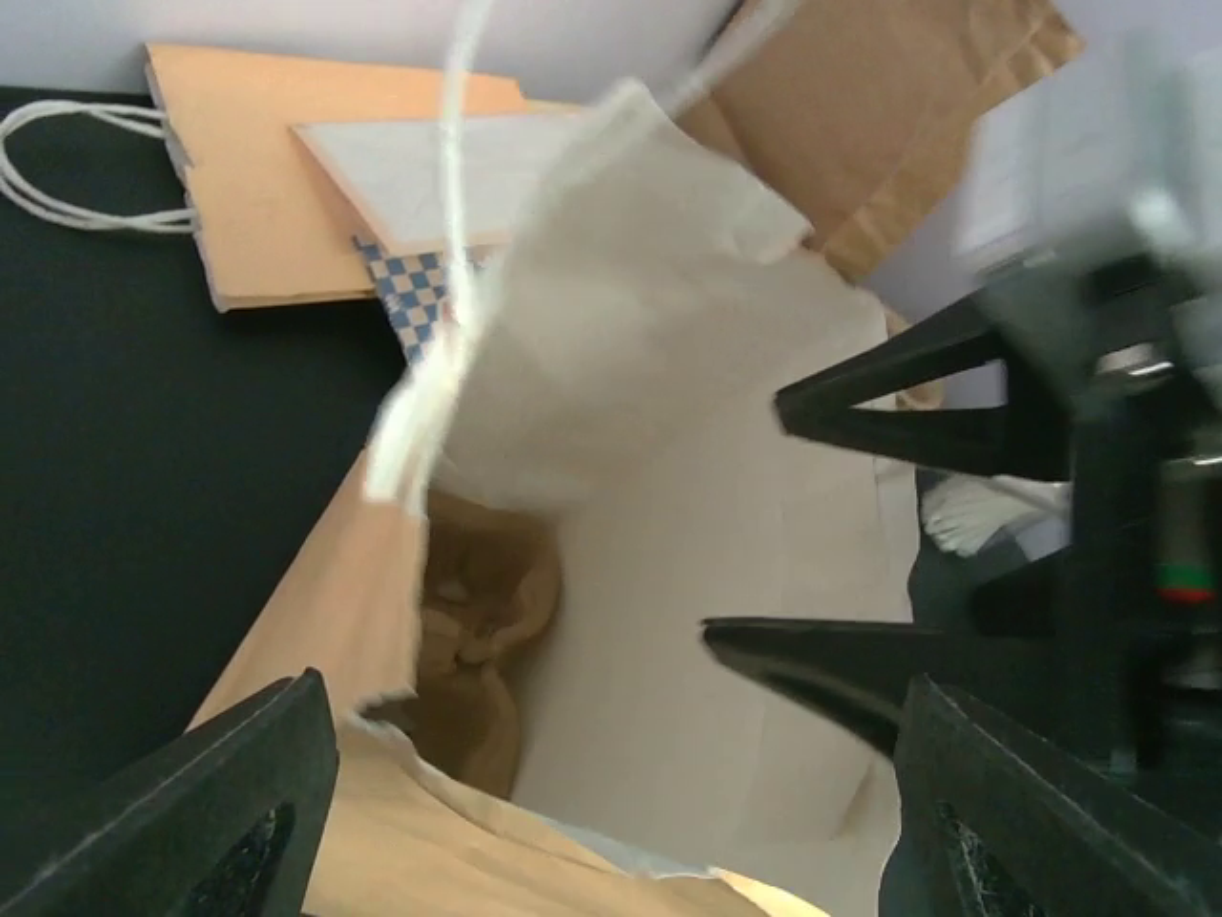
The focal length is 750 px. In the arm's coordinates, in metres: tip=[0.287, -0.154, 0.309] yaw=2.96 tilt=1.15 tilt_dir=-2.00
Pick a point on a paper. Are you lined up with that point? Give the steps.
Paper: pixel (273, 239)
Going straight down, the gripper lands: below the image
Gap right in the image ≈ -0.098 m
Gap up in the image ≈ 0.342 m
Image right, in the arm's axes = (cos(yaw), sin(yaw)) = (cos(2.96), sin(2.96)) = (-0.984, 0.181)
Image up, in the arm's axes = (-sin(yaw), cos(yaw)) = (-0.181, -0.984)
Move = gap right · image right + gap up · image up = -0.098 · (-0.984, 0.181) + 0.342 · (-0.181, -0.984) = (0.035, -0.354) m
Target = tip + move = (0.287, -0.154) + (0.035, -0.354) = (0.322, -0.508) m
Length of the move = √(0.035² + (-0.354)²) = 0.356 m
Lined up (within 0.02 m)? 0.356 ≥ 0.02, so no
